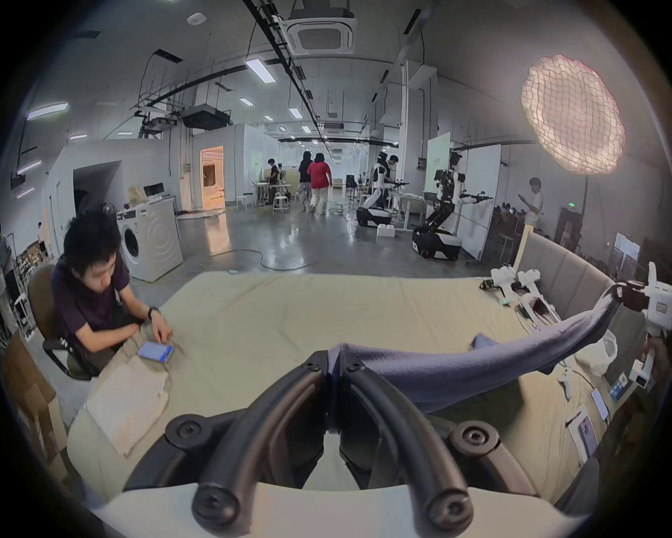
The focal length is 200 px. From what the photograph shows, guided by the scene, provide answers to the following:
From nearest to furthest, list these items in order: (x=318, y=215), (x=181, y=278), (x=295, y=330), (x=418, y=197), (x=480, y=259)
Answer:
(x=295, y=330) → (x=181, y=278) → (x=480, y=259) → (x=418, y=197) → (x=318, y=215)

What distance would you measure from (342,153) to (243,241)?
4.818 meters

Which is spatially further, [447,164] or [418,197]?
[418,197]

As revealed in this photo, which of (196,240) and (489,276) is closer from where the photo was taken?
(489,276)

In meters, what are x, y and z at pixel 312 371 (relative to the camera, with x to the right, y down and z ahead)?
(-0.011, 0.047, 0.085)

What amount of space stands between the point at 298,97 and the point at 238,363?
7.269 meters

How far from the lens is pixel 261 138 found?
5.792 m

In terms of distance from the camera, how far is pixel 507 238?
254.3cm

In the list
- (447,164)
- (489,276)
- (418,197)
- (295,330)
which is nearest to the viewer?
(295,330)

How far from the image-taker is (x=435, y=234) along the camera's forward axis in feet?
8.089

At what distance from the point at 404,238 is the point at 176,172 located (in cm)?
709.4

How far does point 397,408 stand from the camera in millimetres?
58

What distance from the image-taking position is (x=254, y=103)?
4.616 metres

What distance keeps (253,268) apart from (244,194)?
15.738 ft

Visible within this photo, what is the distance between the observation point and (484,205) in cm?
228.2

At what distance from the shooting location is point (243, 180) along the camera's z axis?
5.617 metres

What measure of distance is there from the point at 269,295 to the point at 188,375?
1.514 ft

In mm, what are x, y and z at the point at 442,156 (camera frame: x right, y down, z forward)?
(2017, -2154, 3017)

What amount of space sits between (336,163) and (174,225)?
18.219 feet

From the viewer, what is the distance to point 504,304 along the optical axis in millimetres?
765

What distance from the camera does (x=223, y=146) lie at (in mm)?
5107

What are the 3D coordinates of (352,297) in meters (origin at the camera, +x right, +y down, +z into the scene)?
(0.067, 0.115, 0.821)

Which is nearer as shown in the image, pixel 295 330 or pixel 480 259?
pixel 295 330
